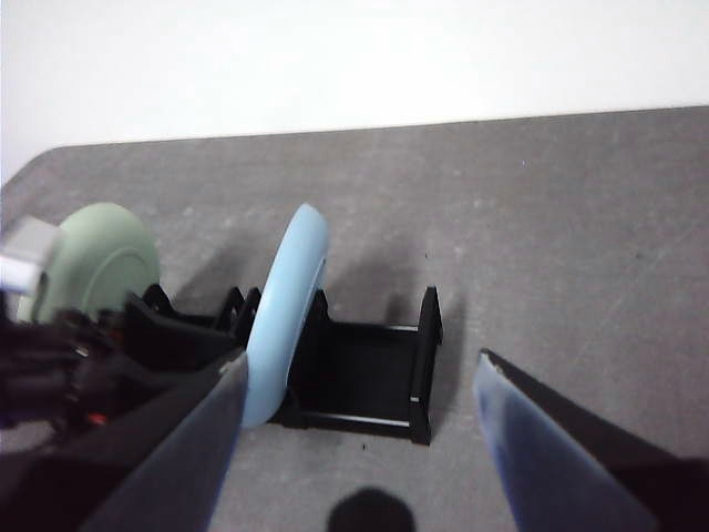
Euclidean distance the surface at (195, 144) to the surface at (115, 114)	159 mm
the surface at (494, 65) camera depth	713 mm
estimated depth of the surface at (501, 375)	113 mm
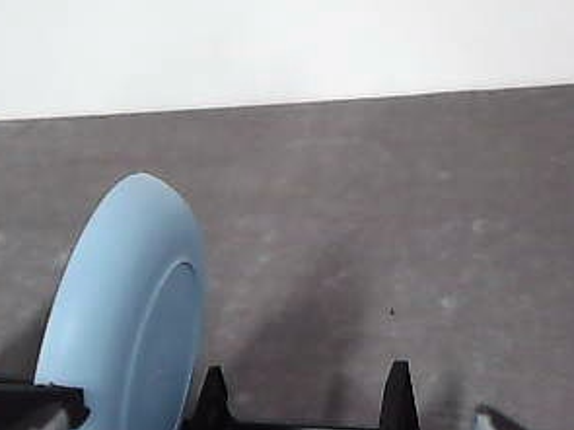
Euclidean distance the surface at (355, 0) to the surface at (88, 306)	511 mm
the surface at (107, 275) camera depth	382 mm
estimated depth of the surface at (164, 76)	890 mm
